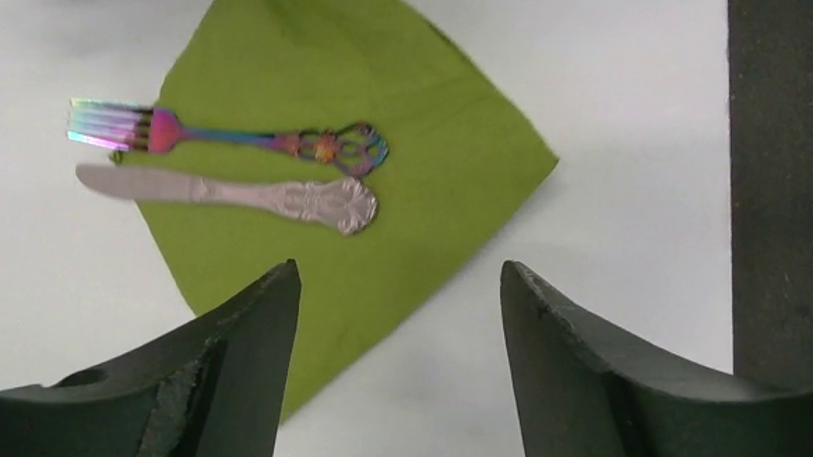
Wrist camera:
Question: Would a person carrying the fork at (112, 125) over to the silver knife at (341, 204) have to move it toward the right or the left side of the photo?
Answer: right

Question: The fork at (112, 125) is the destination. Which way should the olive-green square paper napkin at (308, 44) be pushed: left or right?
Answer: left

Question: Which way does the fork at (112, 125) have to go in the picture to reach the silver knife at (341, 204)? Up or down?
Answer: down

